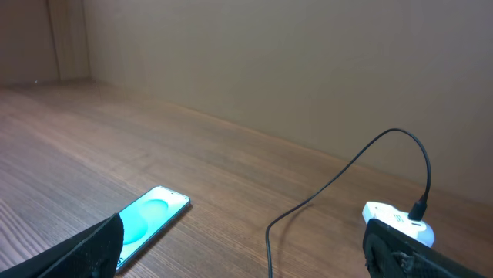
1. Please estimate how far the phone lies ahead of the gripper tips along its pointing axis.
7.6 in
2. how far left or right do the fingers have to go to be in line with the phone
5.3 in left
